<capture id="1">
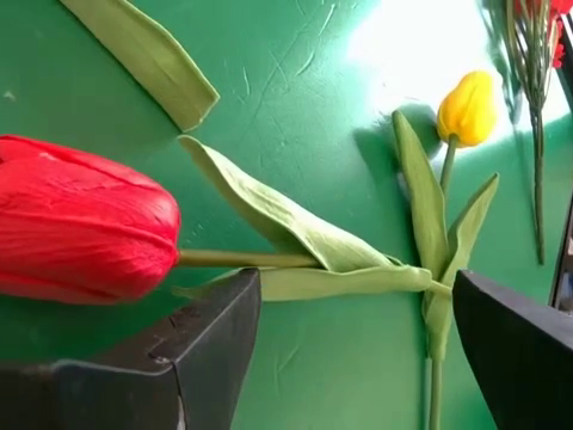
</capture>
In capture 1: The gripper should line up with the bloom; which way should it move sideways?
left

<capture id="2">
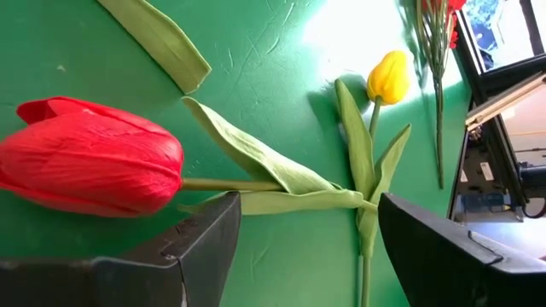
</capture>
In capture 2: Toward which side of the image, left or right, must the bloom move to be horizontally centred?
right

